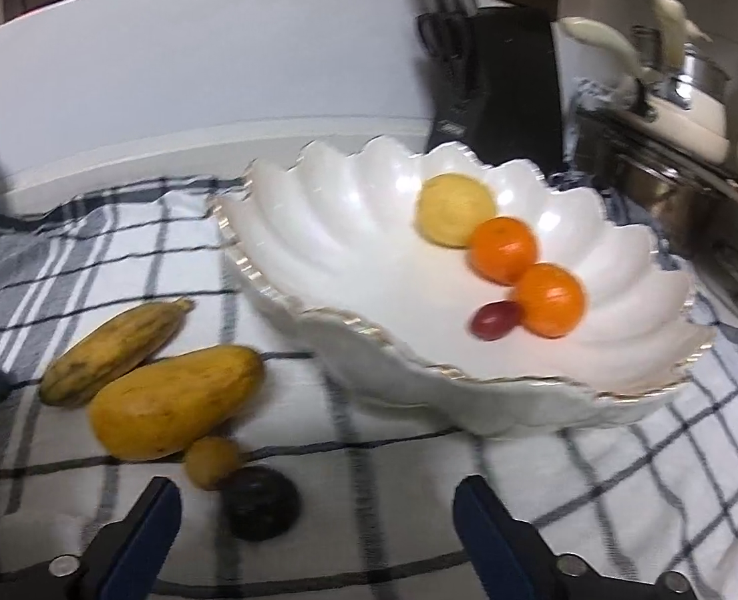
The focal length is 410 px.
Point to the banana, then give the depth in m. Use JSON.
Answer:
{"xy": [117, 351], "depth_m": 0.175}

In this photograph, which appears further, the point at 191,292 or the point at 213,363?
the point at 191,292

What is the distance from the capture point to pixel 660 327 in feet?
0.656

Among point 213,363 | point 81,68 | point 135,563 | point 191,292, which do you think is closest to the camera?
point 135,563

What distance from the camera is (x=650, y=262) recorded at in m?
0.238

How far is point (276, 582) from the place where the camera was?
0.381 feet

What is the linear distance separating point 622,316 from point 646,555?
152mm

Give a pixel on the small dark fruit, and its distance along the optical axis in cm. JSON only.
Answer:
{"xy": [262, 502], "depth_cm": 12.3}

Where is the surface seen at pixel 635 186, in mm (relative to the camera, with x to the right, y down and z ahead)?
(325, -151, 414)

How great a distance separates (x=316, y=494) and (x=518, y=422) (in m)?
0.083

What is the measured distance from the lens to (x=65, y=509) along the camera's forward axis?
0.121m

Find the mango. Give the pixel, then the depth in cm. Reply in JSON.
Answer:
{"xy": [177, 409], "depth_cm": 13.3}

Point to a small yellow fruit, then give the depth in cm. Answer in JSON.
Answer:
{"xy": [212, 462], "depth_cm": 13.6}

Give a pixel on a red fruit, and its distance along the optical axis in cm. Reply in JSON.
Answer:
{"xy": [495, 319], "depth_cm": 21.9}

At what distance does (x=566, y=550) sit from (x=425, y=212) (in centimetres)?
23.2

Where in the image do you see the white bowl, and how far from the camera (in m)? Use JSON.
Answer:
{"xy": [343, 256], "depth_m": 0.284}

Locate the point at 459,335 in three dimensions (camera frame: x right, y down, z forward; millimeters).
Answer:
(52, 19, 231)

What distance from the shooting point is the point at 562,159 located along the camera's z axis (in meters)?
0.446

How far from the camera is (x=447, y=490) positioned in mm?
156

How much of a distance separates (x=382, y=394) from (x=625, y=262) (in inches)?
8.71

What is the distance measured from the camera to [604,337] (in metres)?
0.232

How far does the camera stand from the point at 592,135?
47.7 cm

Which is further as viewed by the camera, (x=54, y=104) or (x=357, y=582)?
(x=54, y=104)
